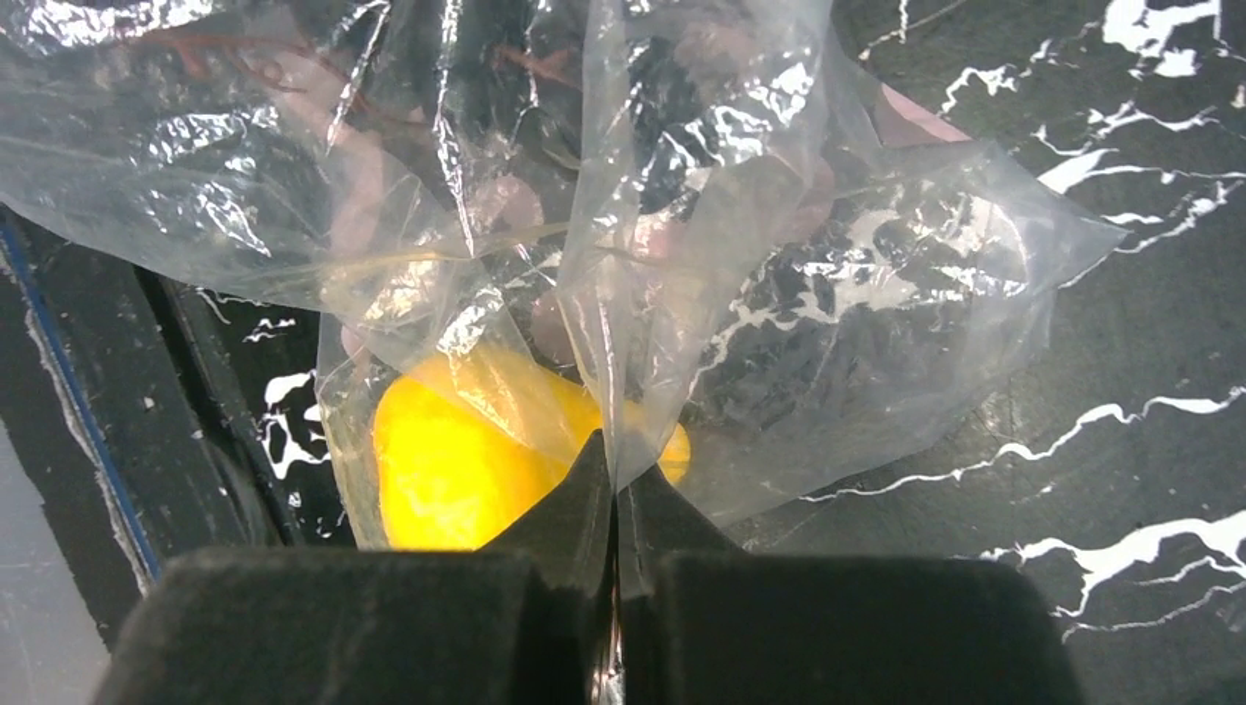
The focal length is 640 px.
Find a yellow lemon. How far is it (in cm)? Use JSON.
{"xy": [465, 476], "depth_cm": 15.6}
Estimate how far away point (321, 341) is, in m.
0.241
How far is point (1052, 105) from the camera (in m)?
0.158
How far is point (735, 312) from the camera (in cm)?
18.4
